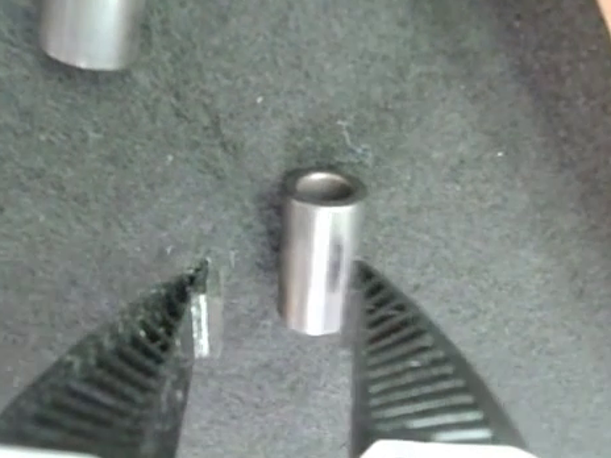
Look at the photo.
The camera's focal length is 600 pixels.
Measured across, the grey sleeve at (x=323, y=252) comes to 1.7 cm.
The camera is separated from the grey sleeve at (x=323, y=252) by 13.3 cm.
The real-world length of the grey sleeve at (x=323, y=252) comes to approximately 4.0 cm.
